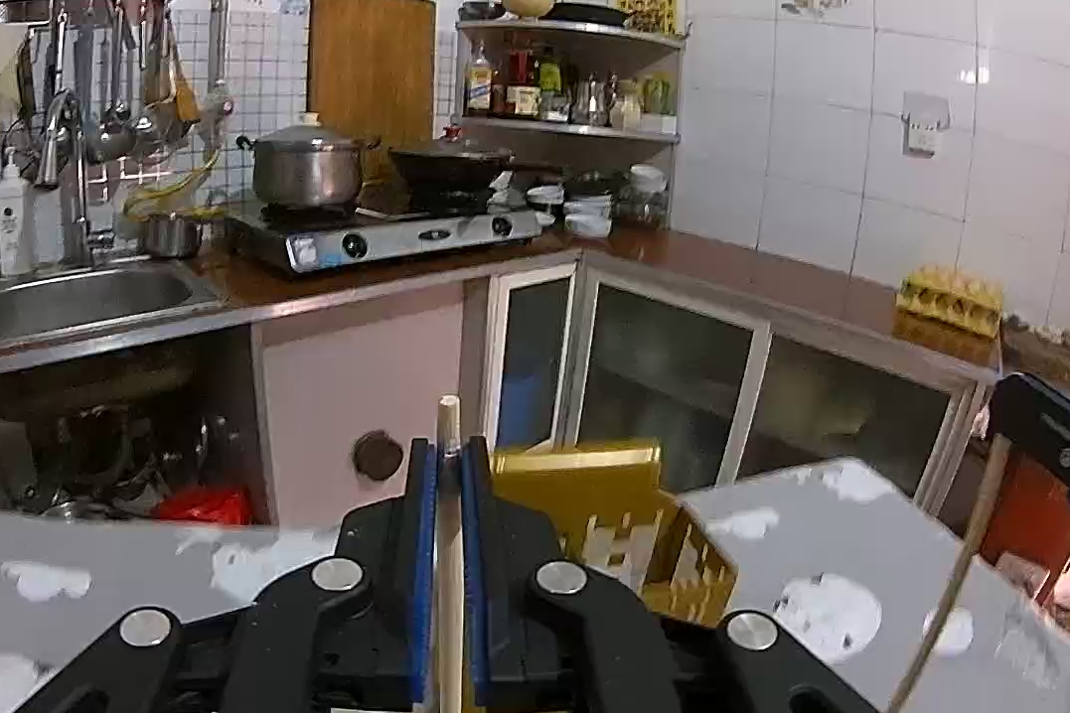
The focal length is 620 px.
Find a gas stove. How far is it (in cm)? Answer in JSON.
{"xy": [316, 241], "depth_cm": 116.1}
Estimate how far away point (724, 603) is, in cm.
28.0
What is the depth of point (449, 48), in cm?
185.8
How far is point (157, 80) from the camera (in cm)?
126.8
